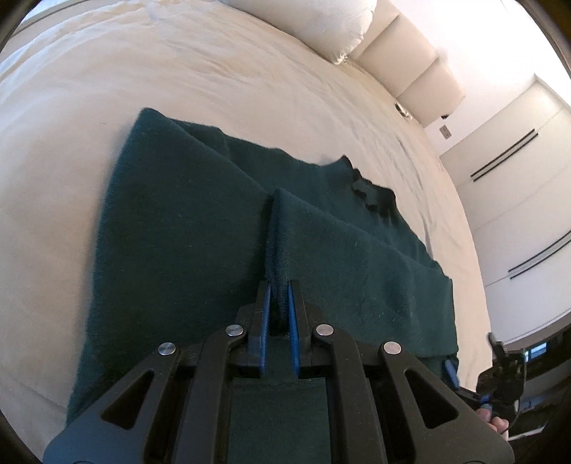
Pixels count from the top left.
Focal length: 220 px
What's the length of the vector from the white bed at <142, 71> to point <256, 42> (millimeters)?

380

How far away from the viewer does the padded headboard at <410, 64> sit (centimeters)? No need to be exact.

121

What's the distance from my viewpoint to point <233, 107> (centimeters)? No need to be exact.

23

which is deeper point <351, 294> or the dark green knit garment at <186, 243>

point <351, 294>

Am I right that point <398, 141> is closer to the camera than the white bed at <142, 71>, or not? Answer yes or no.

No

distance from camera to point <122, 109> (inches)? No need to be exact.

6

